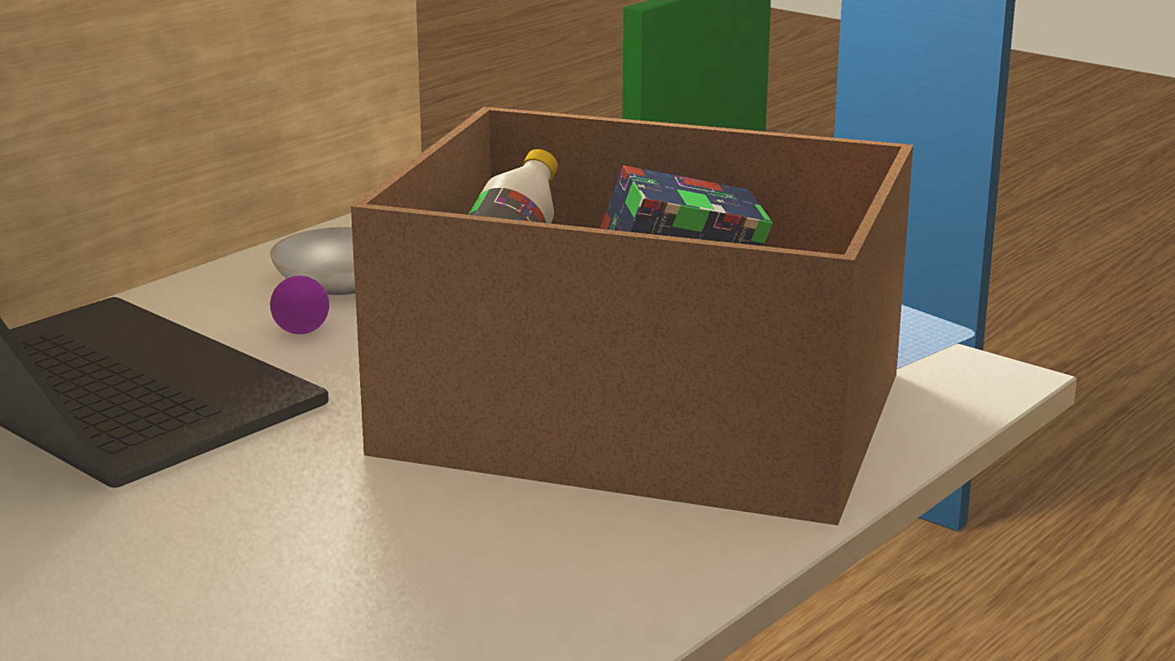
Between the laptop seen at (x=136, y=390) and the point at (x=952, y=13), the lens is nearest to the laptop seen at (x=136, y=390).
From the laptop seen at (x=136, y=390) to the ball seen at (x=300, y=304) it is 0.19 m.
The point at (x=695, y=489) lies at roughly 1.44 m from the camera.
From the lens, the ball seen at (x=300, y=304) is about 1.74 m away.
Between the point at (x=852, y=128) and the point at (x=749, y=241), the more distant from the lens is the point at (x=852, y=128).
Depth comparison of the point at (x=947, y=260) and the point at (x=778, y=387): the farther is the point at (x=947, y=260).
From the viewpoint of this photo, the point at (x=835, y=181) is 1.62 m away.
